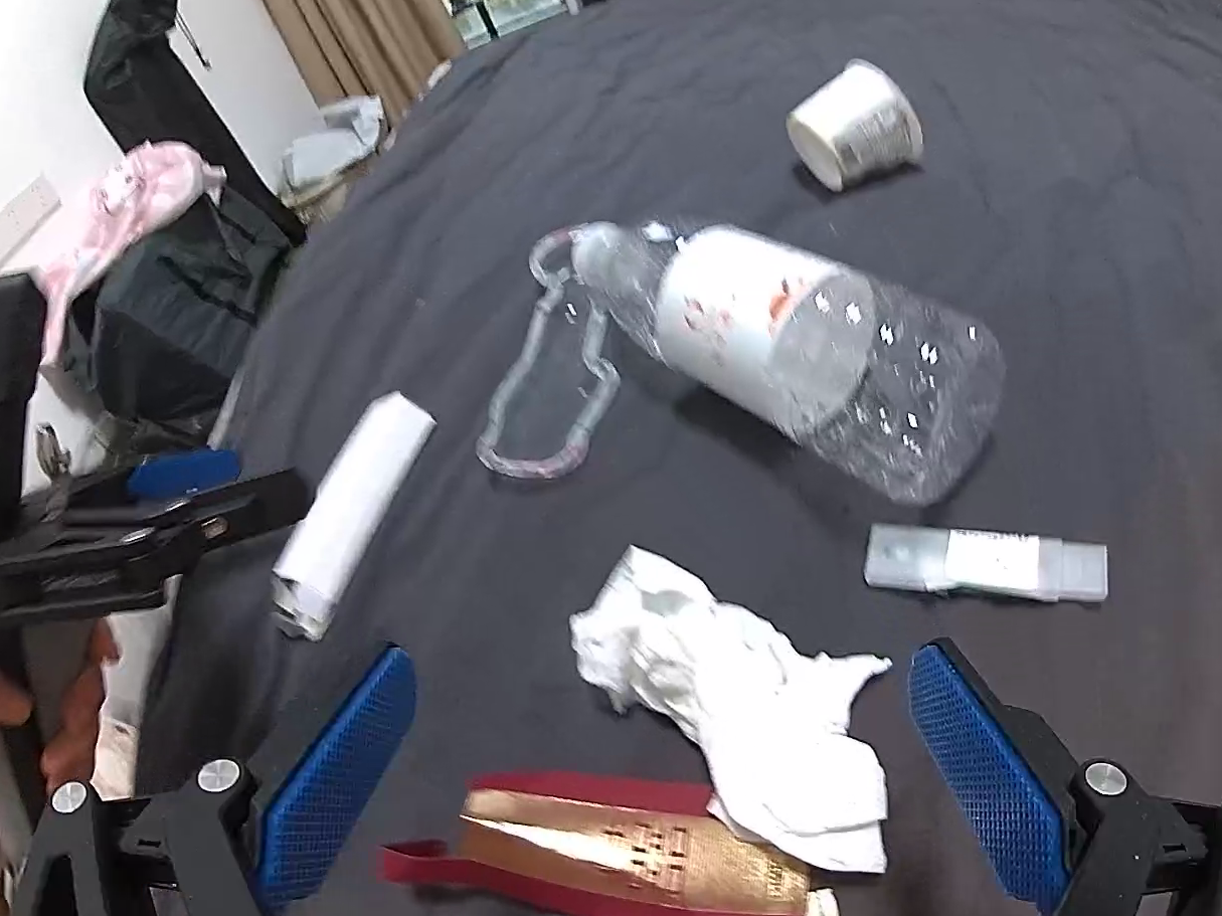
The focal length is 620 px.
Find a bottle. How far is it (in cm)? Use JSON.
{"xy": [872, 375], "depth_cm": 17.5}
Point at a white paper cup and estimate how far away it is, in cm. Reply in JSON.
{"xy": [855, 130], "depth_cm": 29.1}
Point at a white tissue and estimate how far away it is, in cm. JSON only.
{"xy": [765, 711], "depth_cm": 15.8}
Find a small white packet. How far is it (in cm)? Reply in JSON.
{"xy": [938, 561], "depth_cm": 18.3}
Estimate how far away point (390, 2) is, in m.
1.443
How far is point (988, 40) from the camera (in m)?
0.433
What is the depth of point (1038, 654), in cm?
15.9
